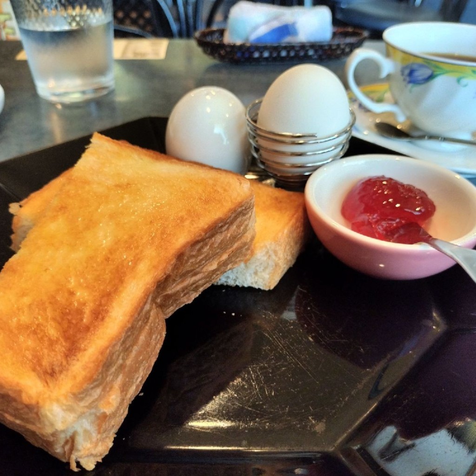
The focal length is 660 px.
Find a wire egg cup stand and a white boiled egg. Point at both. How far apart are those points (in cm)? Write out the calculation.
Wire egg cup stand: at (293, 149), depth ≈ 31.9 cm
White boiled egg: at (305, 102), depth ≈ 31.3 cm
Offset across the image ≈ 2.2 cm
Depth offset = 31.9 - 31.3 = 0.6 cm
Straight-line distance = √(offset across the image² + depth offset²) = √(2.2² + 0.6²) = 2.3 cm
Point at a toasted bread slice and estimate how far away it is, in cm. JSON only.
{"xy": [267, 240], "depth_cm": 28.6}
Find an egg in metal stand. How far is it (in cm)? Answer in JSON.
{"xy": [300, 123], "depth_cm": 31.5}
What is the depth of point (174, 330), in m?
0.271
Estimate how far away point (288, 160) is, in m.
0.322
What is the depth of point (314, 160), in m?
0.322
